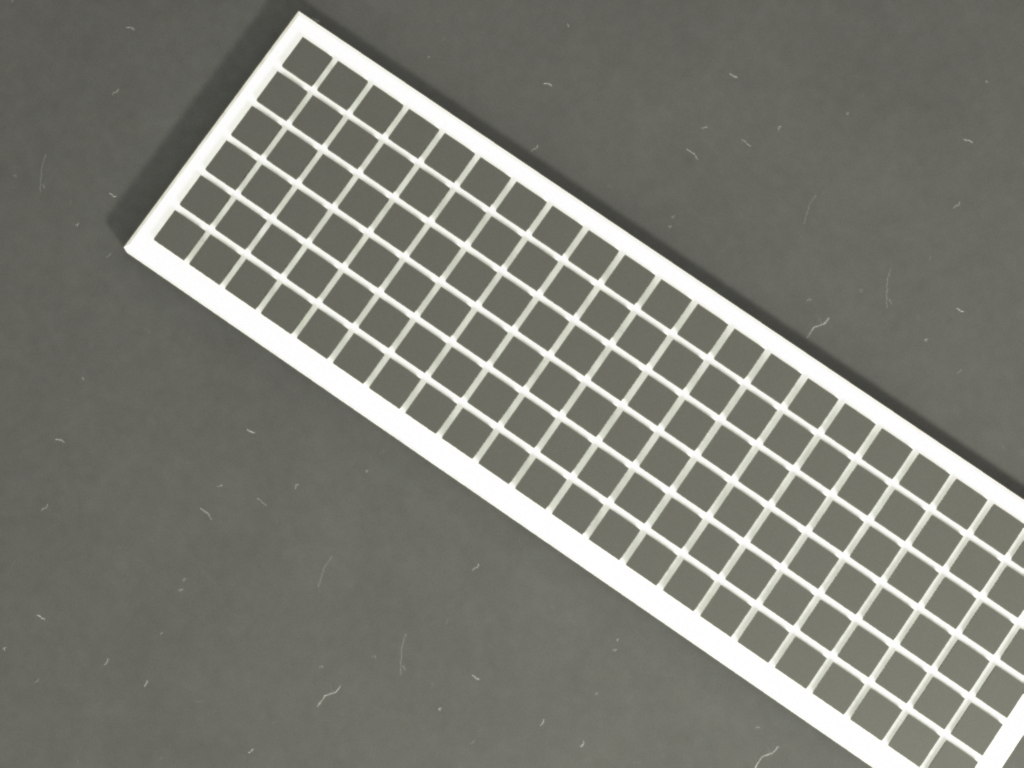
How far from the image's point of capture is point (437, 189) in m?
1.16

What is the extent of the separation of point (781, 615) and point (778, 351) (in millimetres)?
114

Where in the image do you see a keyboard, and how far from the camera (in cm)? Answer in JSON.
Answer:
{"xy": [607, 404], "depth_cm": 114.1}

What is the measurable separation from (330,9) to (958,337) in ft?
1.03

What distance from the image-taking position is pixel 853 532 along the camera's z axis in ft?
3.71

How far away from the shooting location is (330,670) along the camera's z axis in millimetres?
1137

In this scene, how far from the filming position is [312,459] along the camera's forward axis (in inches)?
45.41

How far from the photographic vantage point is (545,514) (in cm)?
113.6

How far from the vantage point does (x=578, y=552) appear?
1.13 m

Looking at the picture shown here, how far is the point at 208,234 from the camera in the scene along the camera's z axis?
3.795 ft

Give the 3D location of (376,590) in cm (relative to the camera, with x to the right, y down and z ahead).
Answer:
(-5.8, 8.8, 114.4)

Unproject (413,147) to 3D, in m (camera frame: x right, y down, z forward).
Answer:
(-0.043, -0.103, 1.161)

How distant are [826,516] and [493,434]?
0.15m

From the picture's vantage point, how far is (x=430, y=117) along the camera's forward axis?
1.17m

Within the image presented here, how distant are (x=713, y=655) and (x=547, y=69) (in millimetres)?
269
